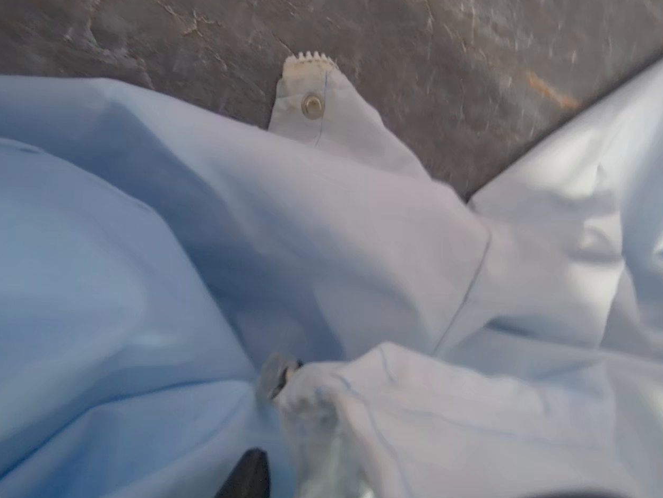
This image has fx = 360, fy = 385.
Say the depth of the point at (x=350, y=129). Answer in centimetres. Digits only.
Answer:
19
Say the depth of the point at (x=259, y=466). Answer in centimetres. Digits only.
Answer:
8
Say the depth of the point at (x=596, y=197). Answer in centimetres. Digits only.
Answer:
24
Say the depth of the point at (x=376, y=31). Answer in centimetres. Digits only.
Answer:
19
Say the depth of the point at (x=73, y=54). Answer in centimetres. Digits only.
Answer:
14
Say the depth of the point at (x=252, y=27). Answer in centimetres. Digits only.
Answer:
16
